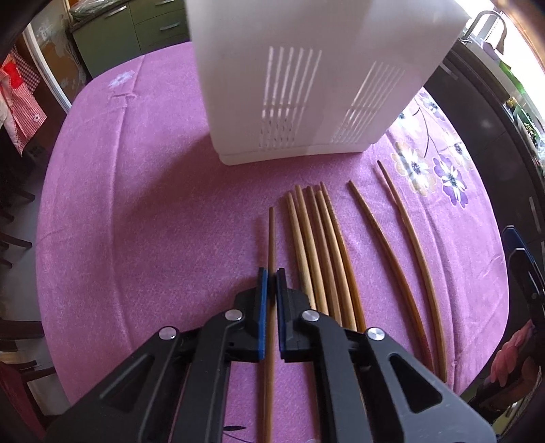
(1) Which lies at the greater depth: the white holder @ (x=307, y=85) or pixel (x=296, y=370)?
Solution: Of the white holder @ (x=307, y=85) and pixel (x=296, y=370), the camera is farther from pixel (x=296, y=370).
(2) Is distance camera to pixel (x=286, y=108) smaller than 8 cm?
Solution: Nope
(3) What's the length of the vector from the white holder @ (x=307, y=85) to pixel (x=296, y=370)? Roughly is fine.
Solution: Taking depth into account, the white holder @ (x=307, y=85) and pixel (x=296, y=370) are 17 cm apart.
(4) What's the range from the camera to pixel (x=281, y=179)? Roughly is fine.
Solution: In camera coordinates, pixel (x=281, y=179) has a depth of 15 cm.
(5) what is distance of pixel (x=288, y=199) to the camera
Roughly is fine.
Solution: By my estimate, pixel (x=288, y=199) is 15 cm from the camera.
